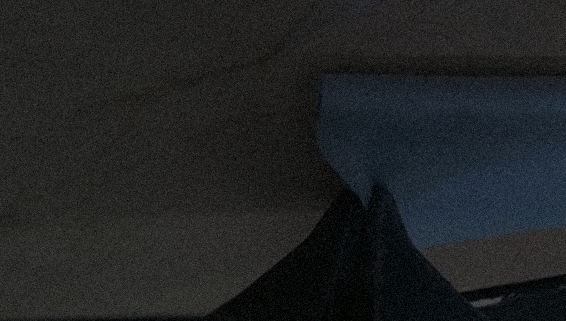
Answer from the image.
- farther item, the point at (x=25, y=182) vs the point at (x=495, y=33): The point at (x=25, y=182)
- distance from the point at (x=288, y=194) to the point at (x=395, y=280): 6.2 cm
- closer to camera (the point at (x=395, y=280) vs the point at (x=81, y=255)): The point at (x=395, y=280)
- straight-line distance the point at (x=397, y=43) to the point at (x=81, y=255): 9.3 cm
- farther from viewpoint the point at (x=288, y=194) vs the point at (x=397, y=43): The point at (x=288, y=194)
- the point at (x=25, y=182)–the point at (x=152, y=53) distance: 4.4 cm
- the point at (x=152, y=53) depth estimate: 11.1 cm
